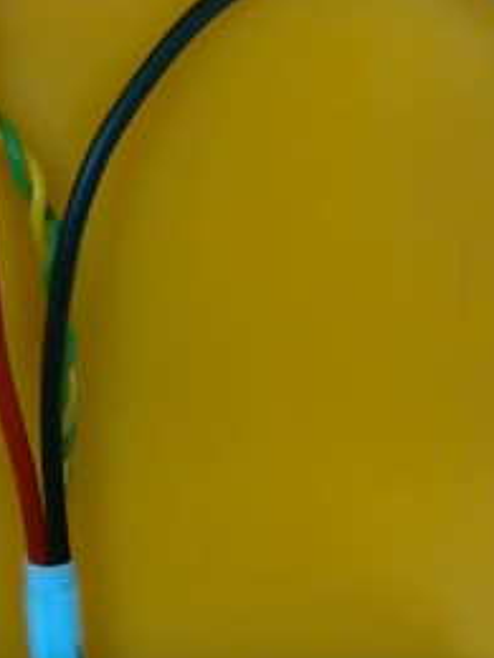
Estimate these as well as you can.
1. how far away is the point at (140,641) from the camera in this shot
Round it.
around 10cm
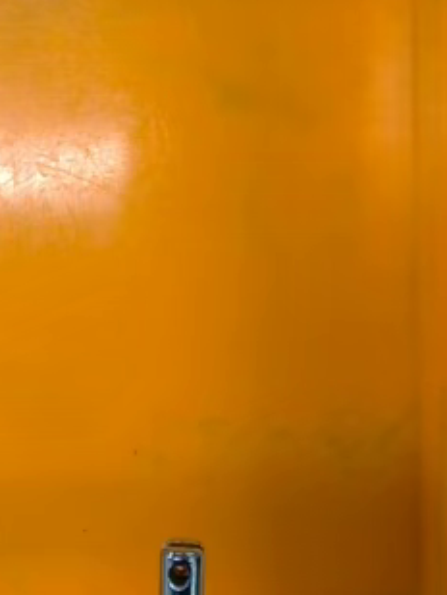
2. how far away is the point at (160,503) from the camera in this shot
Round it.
around 24cm
